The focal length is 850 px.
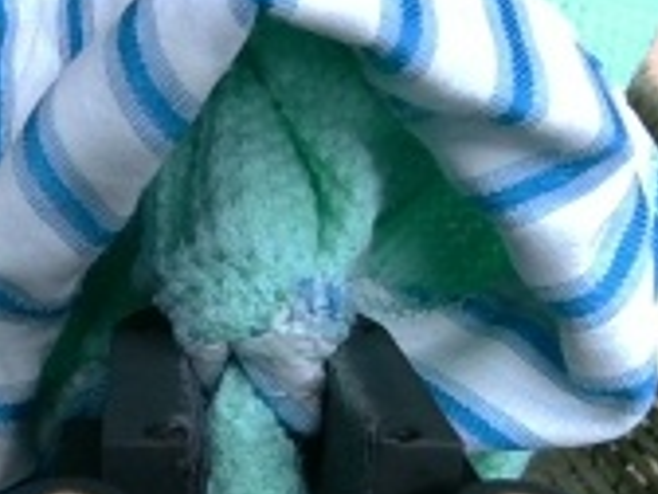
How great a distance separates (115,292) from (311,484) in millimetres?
32

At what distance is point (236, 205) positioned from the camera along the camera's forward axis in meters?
0.09

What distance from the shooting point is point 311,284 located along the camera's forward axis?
9.5 centimetres

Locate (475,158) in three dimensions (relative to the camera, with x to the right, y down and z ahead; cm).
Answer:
(1.3, -0.8, 8.3)

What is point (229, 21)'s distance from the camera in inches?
2.68

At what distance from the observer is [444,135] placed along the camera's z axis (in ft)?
0.27

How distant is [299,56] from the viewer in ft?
0.30

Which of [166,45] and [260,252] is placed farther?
[260,252]

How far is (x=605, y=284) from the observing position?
0.09 meters

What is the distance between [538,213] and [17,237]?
48mm

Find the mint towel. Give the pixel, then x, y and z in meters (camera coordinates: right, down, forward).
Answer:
(260, 264), at (-0.008, 0.002, 0.092)

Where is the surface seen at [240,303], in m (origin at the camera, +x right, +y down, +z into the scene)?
(-0.010, 0.006, 0.092)

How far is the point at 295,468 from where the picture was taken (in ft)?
0.31

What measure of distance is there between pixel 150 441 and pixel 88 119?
0.03 meters

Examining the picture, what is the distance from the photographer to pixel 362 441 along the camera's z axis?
0.08m

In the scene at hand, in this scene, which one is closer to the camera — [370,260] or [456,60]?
[456,60]

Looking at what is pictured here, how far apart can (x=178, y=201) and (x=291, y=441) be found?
0.097ft
